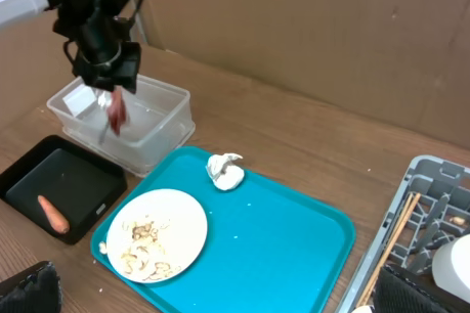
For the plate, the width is 7.4 inches.
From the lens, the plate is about 24.4 inches away.
